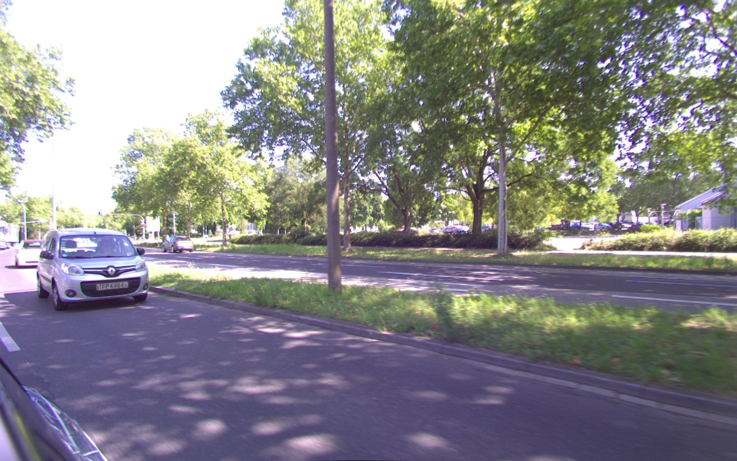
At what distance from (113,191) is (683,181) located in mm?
94230

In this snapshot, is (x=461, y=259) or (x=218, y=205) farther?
(x=218, y=205)

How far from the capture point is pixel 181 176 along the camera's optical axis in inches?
1533

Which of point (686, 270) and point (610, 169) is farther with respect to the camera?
point (610, 169)

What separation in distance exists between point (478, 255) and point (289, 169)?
107ft

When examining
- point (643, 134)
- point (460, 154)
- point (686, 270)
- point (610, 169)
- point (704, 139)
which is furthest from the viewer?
point (460, 154)

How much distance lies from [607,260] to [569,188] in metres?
10.1

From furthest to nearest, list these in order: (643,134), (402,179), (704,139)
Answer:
(402,179) → (704,139) → (643,134)

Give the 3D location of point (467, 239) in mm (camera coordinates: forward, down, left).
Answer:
(28702, 734, -7832)

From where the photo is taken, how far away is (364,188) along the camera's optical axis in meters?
42.2

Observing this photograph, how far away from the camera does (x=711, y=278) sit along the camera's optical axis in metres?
10.0

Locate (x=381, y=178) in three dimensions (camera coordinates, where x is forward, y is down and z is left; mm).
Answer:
(39470, -5111, -1946)

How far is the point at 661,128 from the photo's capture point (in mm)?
18743

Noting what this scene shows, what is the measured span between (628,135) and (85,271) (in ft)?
69.6

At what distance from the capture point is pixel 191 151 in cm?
3654

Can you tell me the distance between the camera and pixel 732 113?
16.6m

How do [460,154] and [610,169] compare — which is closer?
[610,169]

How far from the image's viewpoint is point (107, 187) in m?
58.9

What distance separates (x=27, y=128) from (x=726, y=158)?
117 ft

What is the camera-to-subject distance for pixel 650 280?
9965mm

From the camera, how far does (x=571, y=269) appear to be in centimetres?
1316

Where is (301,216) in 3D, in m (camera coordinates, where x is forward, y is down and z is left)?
(46.85, -1.51, 7.56)

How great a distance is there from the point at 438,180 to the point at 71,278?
26576 mm
